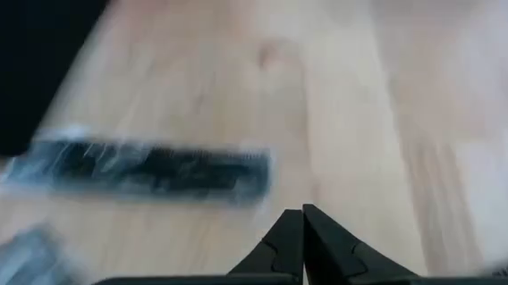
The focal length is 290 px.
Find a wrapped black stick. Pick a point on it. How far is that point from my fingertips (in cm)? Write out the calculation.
Where the fingertips would meet: pixel (299, 214), depth ~ 11.0 cm
Wrapped black stick: pixel (137, 170), depth ~ 13.8 cm
Forward = object depth - fingertip depth = 13.8 - 11.0 = 2.8 cm
Right of the fingertips ~ -7.5 cm
Down from the fingertips ~ -1.6 cm
Total distance = sqrt(forward**2 + right**2 + down**2) = sqrt(2.8**2 + (-7.5)**2 + (-1.6)**2) = 8.2 cm
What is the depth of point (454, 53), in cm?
16.9
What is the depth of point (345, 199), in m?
0.131
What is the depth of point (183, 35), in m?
0.176
